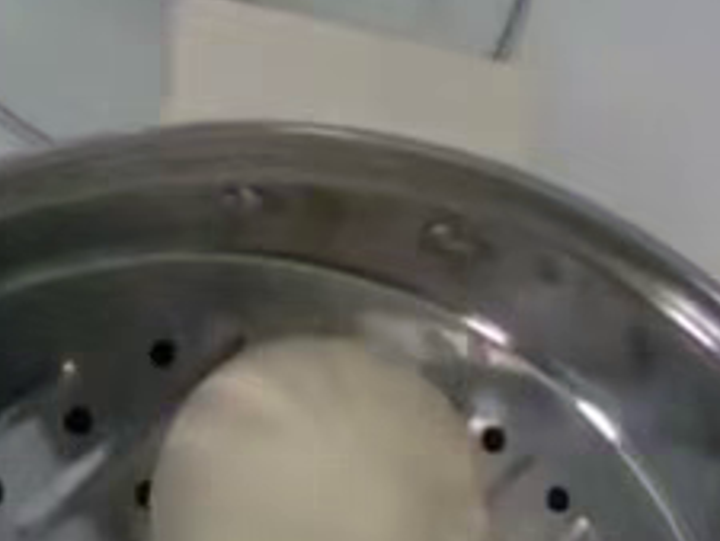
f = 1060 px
Operator: In terms of depth, which comes first from the camera: the spot at pixel (113, 33) or the spot at pixel (321, 43)?
Robot: The spot at pixel (321, 43).
Operator: Depth check: is the spot at pixel (174, 286) in front of the spot at pixel (580, 84) from the camera's point of view?
Robot: Yep.
Operator: Find the distance between the spot at pixel (110, 510) and the camera.
Robot: 23.9 cm.
Operator: Tell me the distance from the viewpoint to the spot at pixel (174, 385).
Robot: 24.5 cm.
Operator: Say whether the spot at pixel (587, 228) is located less than 10 cm from the camera that shot this.
Robot: Nope.
Operator: Please give distance of the spot at pixel (580, 84) from the spot at pixel (587, 228).
Robot: 21.4 cm.
